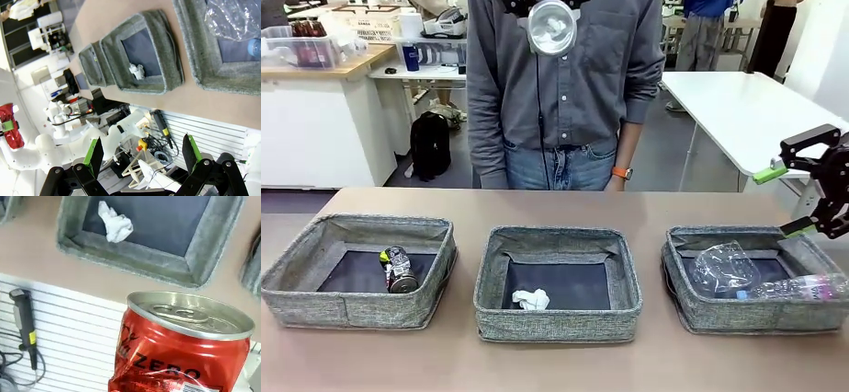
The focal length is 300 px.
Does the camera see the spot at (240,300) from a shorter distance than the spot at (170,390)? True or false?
False
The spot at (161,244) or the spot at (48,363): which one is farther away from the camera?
The spot at (48,363)
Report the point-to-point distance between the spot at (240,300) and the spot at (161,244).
204 mm
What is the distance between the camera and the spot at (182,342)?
103 mm
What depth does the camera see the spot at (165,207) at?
557 mm
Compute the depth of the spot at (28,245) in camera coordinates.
550 mm
